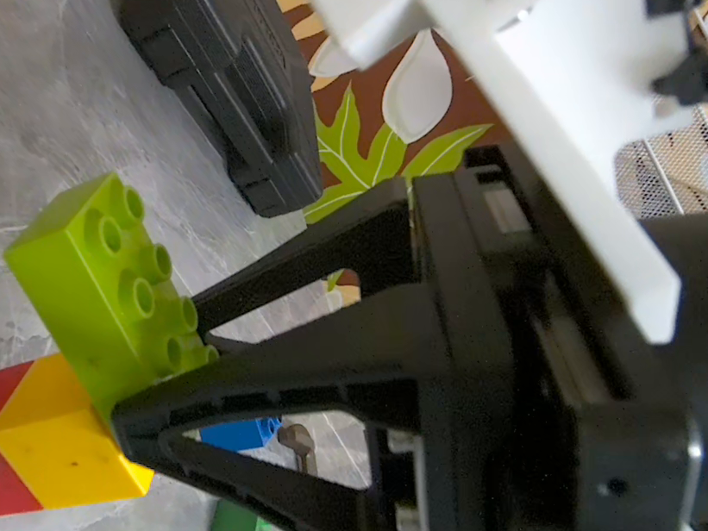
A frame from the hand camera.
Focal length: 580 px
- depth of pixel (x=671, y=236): 5.2 inches
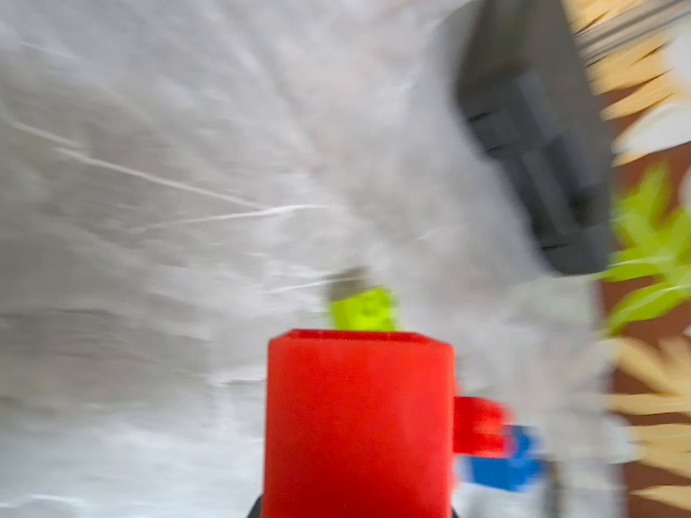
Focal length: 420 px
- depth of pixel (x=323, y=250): 8.9 inches
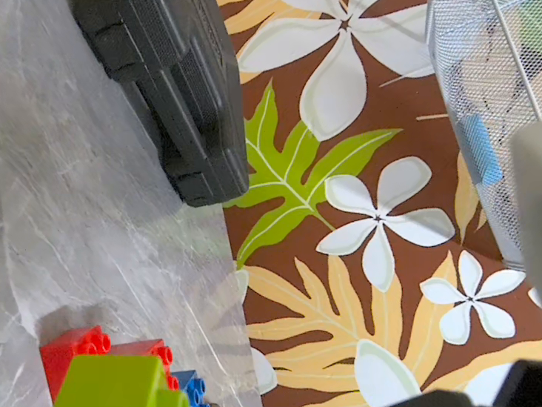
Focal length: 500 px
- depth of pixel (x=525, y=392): 5.5 inches
